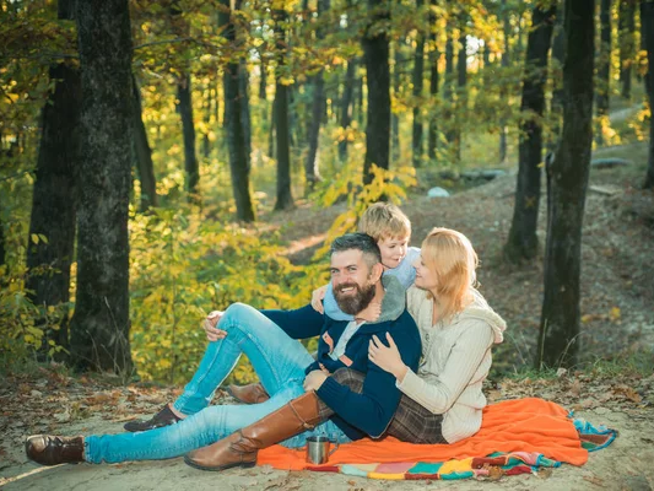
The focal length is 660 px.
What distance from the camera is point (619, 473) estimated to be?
164 inches

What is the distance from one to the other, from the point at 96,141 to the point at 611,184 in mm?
15389

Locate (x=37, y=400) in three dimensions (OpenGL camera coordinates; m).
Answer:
(-2.65, -1.42, -5.98)

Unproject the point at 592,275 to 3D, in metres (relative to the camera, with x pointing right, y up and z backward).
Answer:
(5.55, -0.63, -13.92)

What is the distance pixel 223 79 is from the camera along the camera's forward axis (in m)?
19.4

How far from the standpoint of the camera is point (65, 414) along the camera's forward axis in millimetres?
5660

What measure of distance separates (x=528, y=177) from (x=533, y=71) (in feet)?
7.96

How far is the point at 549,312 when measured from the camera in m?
8.95

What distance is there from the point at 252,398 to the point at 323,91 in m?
22.4

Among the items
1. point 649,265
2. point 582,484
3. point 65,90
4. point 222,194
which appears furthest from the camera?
point 222,194

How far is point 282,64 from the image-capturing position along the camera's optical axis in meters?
9.00

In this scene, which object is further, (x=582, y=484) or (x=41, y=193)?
(x=41, y=193)

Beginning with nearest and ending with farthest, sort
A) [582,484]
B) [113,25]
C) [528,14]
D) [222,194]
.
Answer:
[582,484] → [113,25] → [528,14] → [222,194]

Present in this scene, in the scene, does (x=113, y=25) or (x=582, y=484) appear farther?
(x=113, y=25)

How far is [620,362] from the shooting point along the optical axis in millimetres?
7297

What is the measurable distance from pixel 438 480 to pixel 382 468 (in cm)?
35

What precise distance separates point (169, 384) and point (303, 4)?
2286 cm

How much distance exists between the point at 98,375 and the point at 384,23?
26.9 feet

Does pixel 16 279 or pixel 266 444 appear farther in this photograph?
pixel 16 279

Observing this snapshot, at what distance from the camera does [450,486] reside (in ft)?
13.1

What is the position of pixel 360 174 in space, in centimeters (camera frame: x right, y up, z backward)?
(42, 91, -847)

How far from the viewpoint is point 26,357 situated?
723cm

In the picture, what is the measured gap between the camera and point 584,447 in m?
4.49
